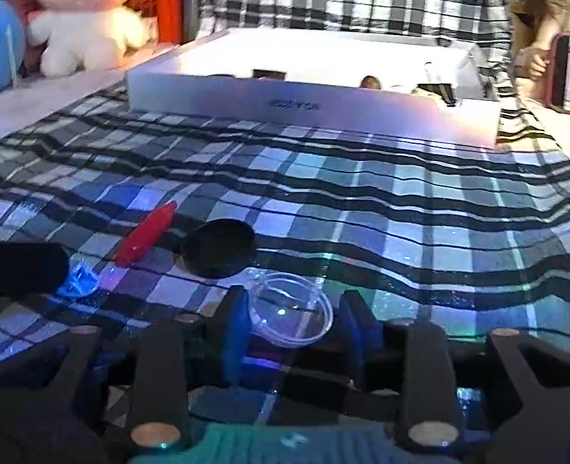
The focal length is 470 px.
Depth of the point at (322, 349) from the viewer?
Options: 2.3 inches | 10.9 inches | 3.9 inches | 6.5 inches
6.5 inches
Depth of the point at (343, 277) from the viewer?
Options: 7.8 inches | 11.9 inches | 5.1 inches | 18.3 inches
7.8 inches
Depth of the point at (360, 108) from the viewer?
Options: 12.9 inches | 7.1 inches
12.9 inches
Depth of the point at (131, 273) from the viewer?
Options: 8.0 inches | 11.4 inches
8.0 inches
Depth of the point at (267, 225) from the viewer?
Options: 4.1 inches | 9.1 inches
9.1 inches
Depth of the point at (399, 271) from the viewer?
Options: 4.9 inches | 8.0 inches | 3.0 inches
8.0 inches
